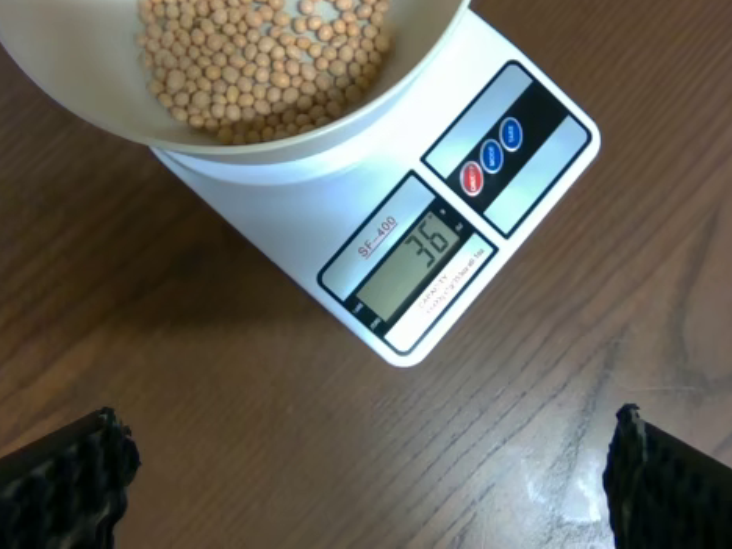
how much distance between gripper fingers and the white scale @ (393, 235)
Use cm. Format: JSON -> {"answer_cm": 14.7}
